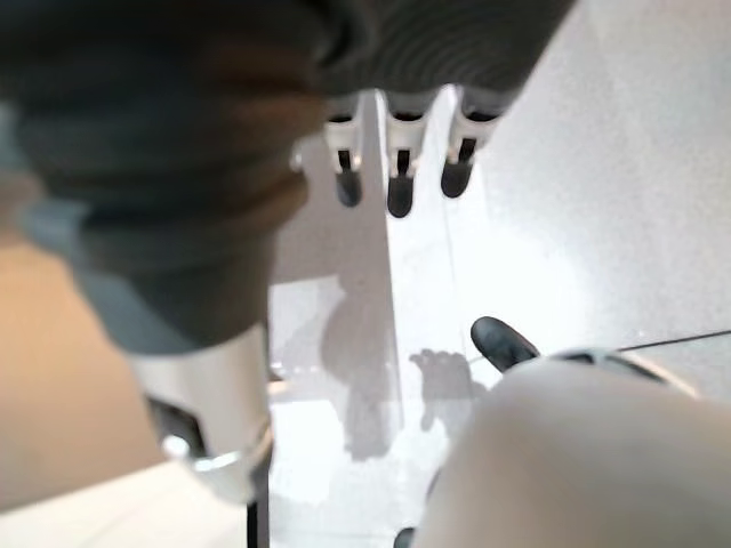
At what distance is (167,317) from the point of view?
0.234 ft

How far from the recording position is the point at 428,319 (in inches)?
25.09

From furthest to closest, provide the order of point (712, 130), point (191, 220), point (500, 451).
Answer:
1. point (712, 130)
2. point (500, 451)
3. point (191, 220)

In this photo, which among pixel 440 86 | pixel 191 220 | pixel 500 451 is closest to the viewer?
pixel 191 220

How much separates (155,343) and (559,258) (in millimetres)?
636

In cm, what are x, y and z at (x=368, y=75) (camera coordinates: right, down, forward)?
(0.5, -5.4, 9.0)

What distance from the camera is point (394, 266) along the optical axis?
2.231ft

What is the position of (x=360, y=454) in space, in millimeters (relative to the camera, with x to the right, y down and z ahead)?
(19, 291, 638)

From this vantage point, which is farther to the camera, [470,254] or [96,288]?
[470,254]

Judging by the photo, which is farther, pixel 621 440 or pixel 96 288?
pixel 621 440

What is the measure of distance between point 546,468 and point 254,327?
11.5 centimetres

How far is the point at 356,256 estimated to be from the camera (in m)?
0.714

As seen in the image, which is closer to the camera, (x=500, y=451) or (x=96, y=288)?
(x=96, y=288)

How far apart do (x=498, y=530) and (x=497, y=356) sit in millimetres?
480

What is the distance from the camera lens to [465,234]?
64.3 cm

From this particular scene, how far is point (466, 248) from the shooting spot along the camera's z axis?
0.637 metres

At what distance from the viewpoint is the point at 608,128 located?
591 millimetres

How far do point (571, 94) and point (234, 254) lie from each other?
0.763 metres

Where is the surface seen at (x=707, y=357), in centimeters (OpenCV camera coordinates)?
(49.7, 9.3, 49.6)

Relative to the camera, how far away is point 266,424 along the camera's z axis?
4.94 inches

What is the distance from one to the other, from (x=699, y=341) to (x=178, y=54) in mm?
694

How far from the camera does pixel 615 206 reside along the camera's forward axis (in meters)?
0.568

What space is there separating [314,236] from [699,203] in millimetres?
636
